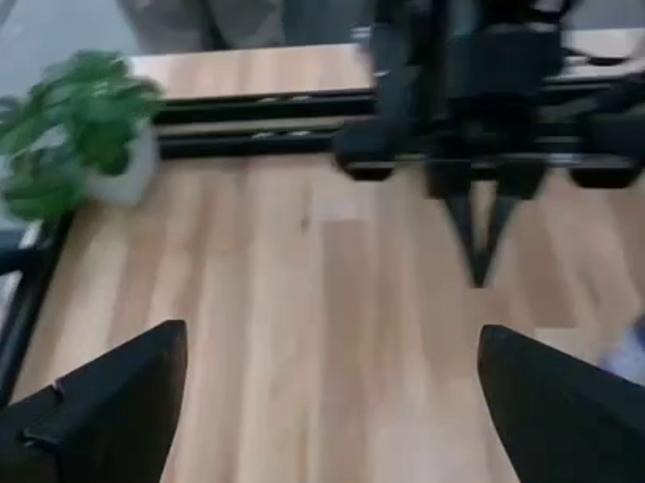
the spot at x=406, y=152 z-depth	336 mm
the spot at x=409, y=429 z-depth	359 mm
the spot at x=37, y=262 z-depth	441 mm
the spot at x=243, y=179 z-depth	512 mm
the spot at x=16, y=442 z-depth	56 mm
